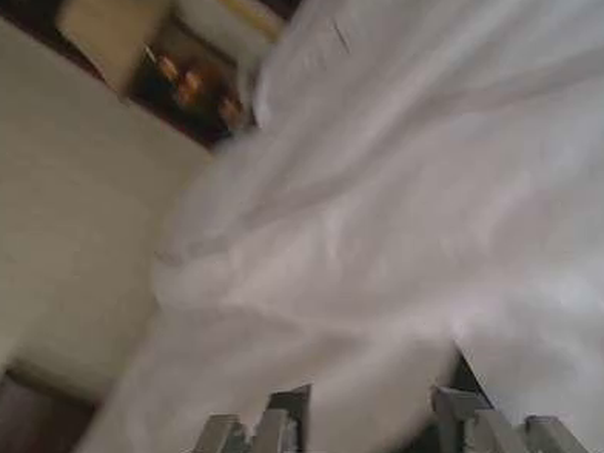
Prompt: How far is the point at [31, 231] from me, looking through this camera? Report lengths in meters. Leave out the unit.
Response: 3.409

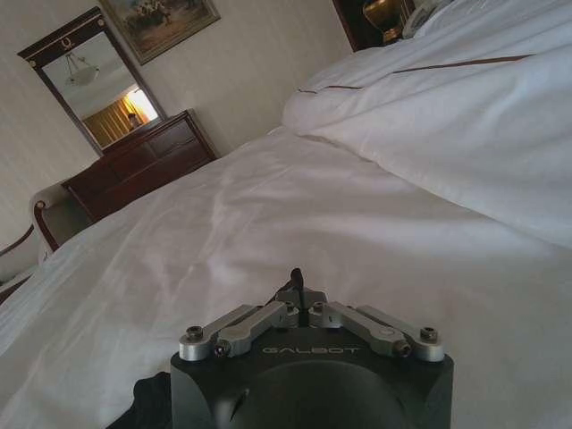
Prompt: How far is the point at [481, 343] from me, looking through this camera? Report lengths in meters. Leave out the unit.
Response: 0.193

